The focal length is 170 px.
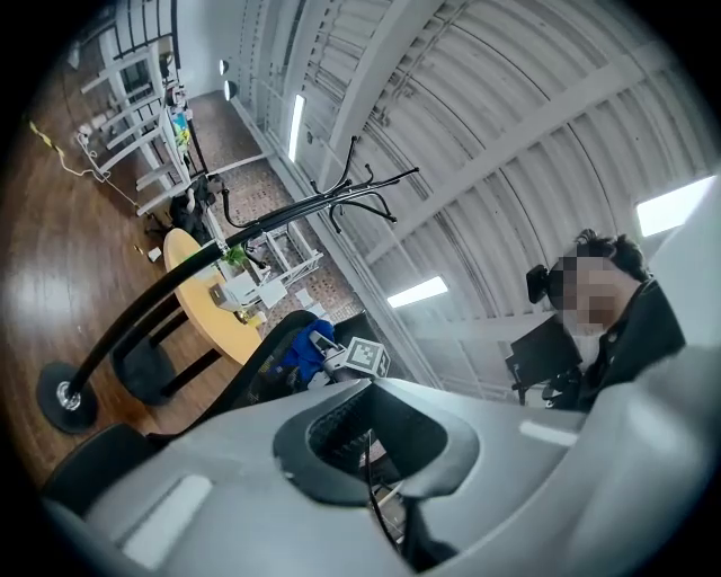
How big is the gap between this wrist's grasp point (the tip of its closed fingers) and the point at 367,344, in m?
0.218

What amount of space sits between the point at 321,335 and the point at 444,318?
244.6 cm

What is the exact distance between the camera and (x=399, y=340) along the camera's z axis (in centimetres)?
337.5

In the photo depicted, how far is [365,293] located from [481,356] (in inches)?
92.85

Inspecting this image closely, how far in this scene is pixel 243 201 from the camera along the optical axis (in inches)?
113.85

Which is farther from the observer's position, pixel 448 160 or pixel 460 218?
pixel 460 218

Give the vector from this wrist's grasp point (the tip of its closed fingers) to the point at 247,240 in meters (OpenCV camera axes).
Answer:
(-0.351, -0.206, 0.320)

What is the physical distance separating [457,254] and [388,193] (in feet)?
4.206

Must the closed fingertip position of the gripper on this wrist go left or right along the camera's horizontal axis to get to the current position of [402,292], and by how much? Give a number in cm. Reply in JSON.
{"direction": "right", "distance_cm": 50.3}

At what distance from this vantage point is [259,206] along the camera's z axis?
119.32 inches

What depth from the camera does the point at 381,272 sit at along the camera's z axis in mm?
3143

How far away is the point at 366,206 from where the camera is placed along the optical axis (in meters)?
0.587

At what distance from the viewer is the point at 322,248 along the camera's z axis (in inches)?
131.78

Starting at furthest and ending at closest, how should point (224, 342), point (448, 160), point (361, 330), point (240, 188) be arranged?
point (240, 188) > point (448, 160) > point (224, 342) > point (361, 330)

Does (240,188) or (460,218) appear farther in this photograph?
(240,188)

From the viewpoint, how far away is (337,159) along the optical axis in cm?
212.0

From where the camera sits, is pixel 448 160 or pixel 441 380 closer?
pixel 448 160

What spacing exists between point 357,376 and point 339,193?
584 millimetres

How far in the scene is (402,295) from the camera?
2295 millimetres

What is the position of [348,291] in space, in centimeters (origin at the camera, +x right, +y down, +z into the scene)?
(-31.2, -2.7, 331.1)

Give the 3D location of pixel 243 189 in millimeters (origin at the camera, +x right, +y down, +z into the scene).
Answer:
(-2624, -2242, 2918)

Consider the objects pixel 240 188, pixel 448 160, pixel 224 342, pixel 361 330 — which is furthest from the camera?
pixel 240 188

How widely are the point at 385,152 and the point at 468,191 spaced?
3.874 ft

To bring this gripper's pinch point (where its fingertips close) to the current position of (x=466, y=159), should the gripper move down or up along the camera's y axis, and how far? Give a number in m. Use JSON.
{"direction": "up", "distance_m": 1.342}

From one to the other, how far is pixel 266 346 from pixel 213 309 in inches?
23.20

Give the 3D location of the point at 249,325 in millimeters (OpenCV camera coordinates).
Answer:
(-831, 234, 1085)

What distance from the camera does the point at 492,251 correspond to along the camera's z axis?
1.566 m
